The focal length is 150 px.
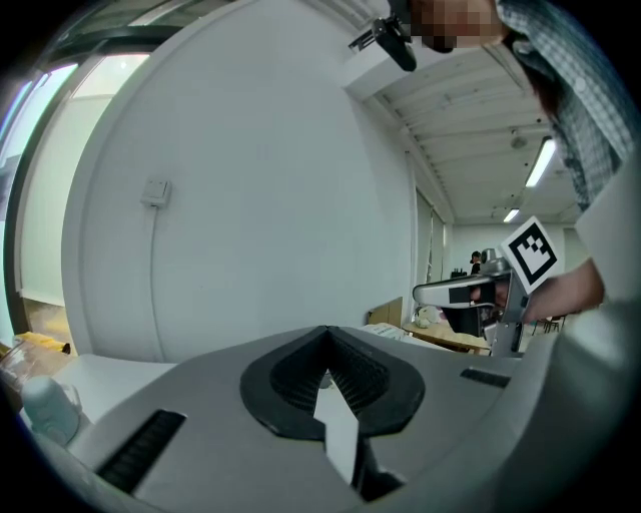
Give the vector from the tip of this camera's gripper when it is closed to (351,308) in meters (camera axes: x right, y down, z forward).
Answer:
(0.163, 0.249, 0.730)

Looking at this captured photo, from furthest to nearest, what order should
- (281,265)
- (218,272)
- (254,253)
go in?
(281,265), (254,253), (218,272)

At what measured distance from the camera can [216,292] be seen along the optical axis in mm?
437

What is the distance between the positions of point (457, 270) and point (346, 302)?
4422 millimetres

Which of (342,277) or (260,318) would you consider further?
(342,277)

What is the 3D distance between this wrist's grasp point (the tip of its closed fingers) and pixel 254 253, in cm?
48.2

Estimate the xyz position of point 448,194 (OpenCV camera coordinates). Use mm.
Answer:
(2611, -1263, 2453)

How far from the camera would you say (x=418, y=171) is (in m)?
1.717

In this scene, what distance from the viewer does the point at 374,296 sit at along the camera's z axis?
984mm

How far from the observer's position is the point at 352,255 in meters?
0.834

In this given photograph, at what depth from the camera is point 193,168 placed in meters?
0.368

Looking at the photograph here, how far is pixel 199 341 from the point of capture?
0.390 m

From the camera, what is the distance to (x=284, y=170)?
1.878 ft

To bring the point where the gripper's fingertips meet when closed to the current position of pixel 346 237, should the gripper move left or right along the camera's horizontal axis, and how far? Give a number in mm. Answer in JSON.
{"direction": "right", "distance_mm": 123}

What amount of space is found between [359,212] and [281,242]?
516 millimetres

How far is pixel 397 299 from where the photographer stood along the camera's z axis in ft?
3.883

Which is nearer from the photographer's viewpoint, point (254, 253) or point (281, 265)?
point (254, 253)

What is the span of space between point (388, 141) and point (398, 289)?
1.364 metres

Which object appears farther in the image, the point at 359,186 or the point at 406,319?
the point at 406,319

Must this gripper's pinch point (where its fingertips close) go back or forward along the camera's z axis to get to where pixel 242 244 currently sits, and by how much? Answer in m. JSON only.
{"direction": "forward", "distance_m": 0.380}

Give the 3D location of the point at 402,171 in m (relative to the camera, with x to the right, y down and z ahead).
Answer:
(0.813, -0.852, 1.306)

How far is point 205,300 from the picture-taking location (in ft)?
1.359

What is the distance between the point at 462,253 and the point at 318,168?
473.0 centimetres

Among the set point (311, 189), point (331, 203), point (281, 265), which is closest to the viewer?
point (281, 265)

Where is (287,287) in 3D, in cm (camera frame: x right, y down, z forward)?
(-13.7, 12.7, 60.0)

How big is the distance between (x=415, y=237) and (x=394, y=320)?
0.845 metres

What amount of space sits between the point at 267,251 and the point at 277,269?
0.077m
